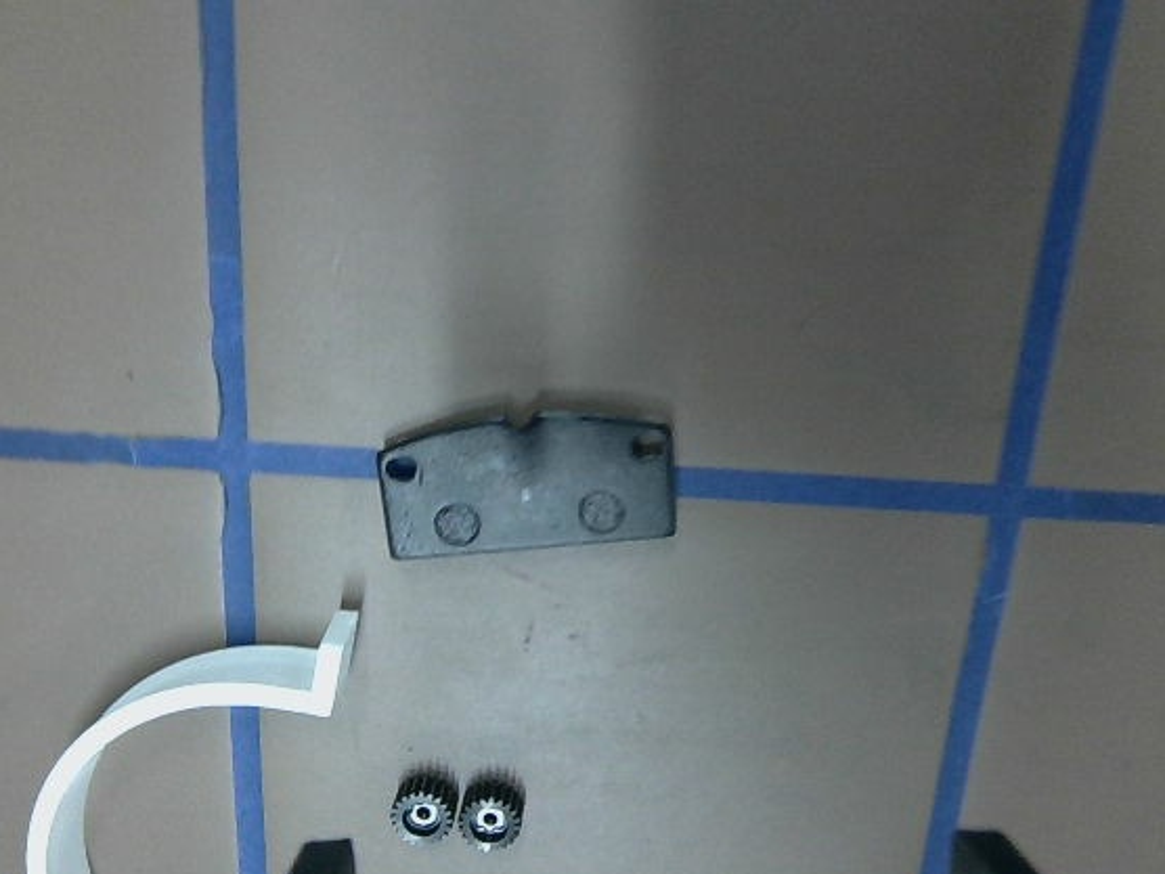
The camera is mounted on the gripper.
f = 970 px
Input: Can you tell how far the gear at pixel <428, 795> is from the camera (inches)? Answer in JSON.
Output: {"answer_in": 12.8}
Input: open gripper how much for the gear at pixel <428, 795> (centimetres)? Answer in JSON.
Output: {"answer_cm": 2.1}
